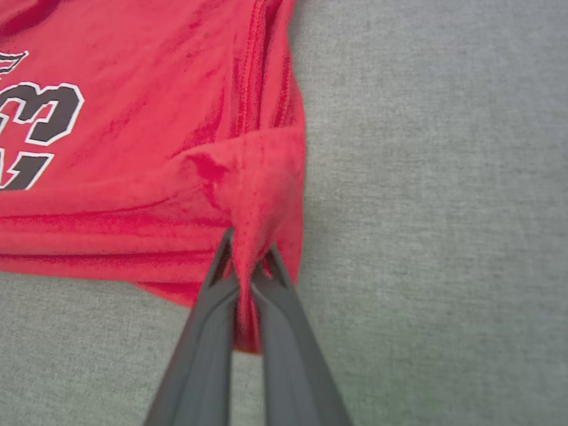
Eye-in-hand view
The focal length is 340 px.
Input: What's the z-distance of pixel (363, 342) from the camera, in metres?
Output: approx. 0.13 metres
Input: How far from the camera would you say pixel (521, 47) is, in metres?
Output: approx. 0.17 metres
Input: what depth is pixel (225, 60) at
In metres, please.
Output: approx. 0.19 metres
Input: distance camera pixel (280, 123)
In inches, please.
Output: approx. 6 inches
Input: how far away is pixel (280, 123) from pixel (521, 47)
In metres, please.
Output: approx. 0.13 metres
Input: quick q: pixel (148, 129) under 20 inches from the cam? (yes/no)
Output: yes
